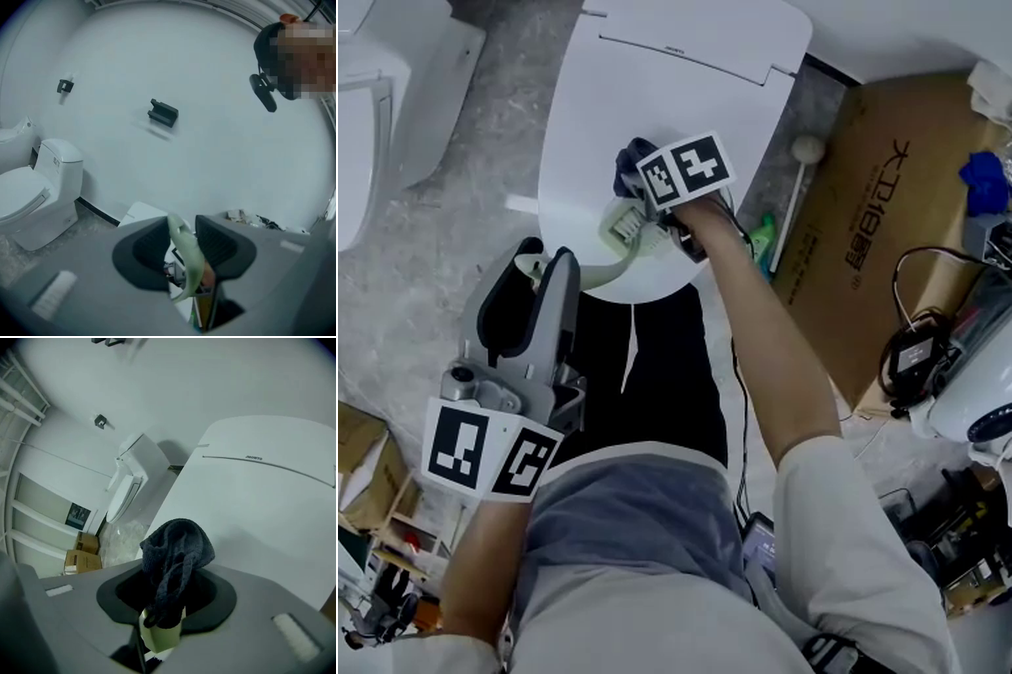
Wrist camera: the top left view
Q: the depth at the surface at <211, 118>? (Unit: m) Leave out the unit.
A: 0.567
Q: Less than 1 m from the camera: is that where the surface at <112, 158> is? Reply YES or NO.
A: YES
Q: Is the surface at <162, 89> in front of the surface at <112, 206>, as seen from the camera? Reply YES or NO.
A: YES
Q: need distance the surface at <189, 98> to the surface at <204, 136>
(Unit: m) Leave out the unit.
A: 0.271
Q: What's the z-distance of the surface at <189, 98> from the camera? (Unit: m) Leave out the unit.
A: 0.559
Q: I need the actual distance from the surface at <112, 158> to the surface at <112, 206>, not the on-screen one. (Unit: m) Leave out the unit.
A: 0.449
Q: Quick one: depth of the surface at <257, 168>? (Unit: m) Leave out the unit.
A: 0.583
